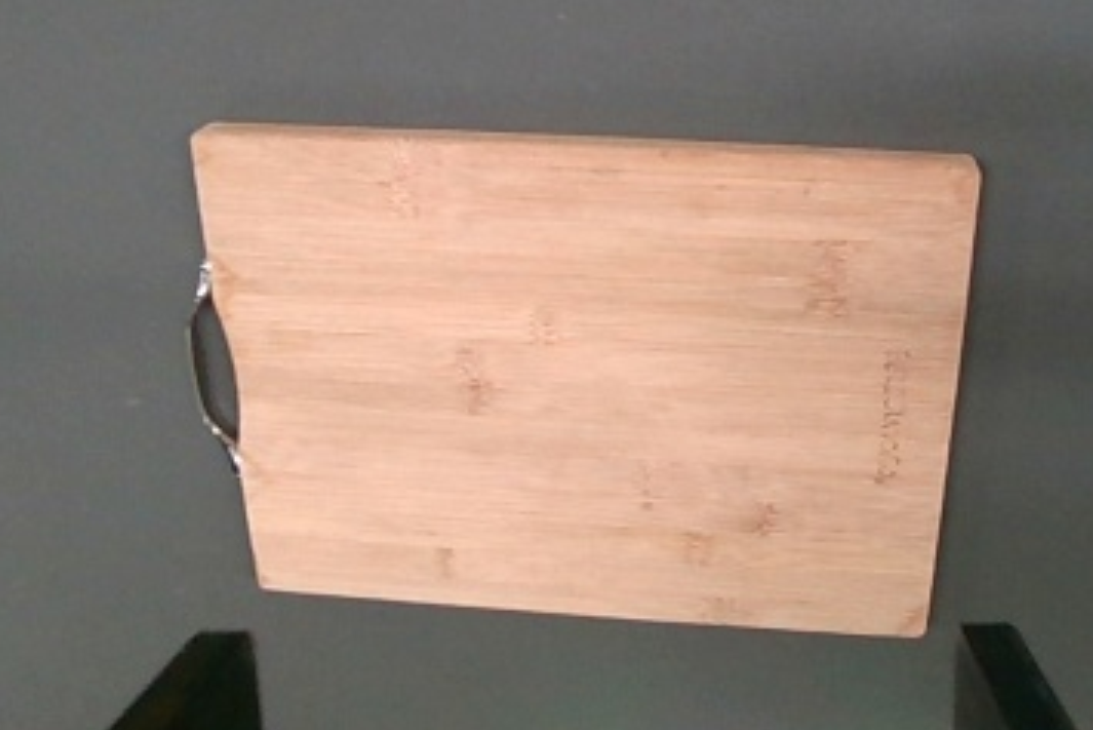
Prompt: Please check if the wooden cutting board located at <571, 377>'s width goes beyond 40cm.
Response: No

